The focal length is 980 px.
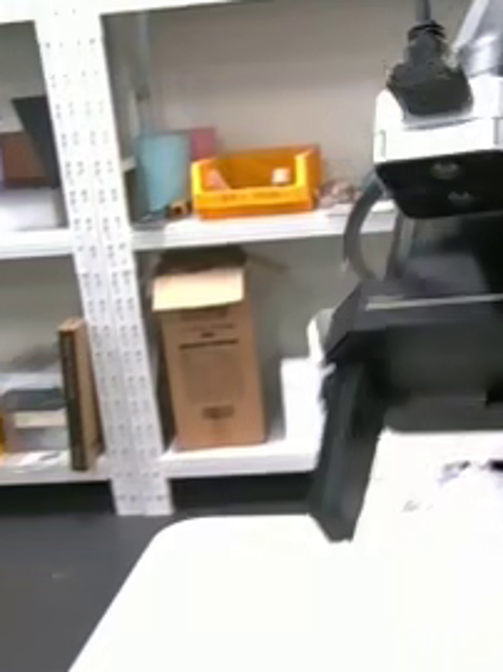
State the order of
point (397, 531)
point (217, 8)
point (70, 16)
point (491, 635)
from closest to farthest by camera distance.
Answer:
point (491, 635), point (397, 531), point (70, 16), point (217, 8)

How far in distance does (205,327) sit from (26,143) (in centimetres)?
67.6

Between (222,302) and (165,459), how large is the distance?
47.0 centimetres

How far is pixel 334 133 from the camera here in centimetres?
283.4

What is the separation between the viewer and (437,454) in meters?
2.557

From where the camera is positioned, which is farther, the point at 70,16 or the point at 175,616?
the point at 70,16

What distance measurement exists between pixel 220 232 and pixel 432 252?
2.210 m

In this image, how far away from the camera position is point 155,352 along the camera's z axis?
2685 mm

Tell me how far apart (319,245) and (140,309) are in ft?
1.754

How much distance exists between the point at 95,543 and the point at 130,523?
0.453 ft

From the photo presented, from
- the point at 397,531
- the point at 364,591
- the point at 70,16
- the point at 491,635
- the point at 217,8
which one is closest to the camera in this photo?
the point at 491,635

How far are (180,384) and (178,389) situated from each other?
0.017 meters

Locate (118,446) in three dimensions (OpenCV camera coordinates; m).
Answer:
(-0.359, 0.305, 2.681)

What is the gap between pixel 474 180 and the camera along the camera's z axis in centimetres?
29.1

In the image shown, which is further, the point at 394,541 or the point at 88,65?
the point at 88,65

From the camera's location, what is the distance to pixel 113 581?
90.79 inches

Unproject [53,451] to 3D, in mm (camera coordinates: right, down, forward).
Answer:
(-558, 333, 2811)

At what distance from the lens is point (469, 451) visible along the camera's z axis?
2.581 meters

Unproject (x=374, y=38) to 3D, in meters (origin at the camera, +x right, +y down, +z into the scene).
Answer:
(0.338, -0.797, 2.753)

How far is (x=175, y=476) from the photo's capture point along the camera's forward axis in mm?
2687

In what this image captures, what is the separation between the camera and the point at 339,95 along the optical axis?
2.807 m

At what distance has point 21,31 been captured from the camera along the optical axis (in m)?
2.733
